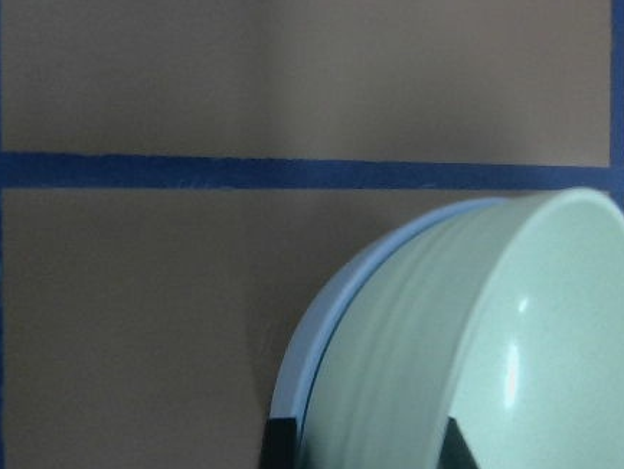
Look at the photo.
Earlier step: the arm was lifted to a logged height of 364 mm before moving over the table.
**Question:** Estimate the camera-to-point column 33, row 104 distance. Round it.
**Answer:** about 19 cm

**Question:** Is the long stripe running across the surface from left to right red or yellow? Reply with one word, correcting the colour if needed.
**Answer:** Blue

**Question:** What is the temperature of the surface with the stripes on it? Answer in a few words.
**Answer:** Can't tell from a photo

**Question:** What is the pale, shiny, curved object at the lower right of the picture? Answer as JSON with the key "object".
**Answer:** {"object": "bowl"}

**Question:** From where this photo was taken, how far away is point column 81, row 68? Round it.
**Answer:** about 19 cm

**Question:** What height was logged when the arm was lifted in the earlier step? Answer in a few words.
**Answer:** 364 mm

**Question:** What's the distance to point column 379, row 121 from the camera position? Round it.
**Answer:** about 23 cm

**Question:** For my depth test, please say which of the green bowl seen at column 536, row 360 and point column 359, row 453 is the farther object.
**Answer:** the green bowl seen at column 536, row 360

